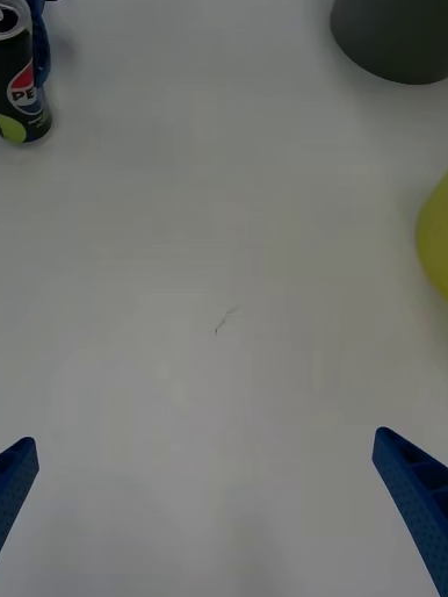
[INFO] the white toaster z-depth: White toaster not found.
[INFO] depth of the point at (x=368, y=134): 47.4 cm.
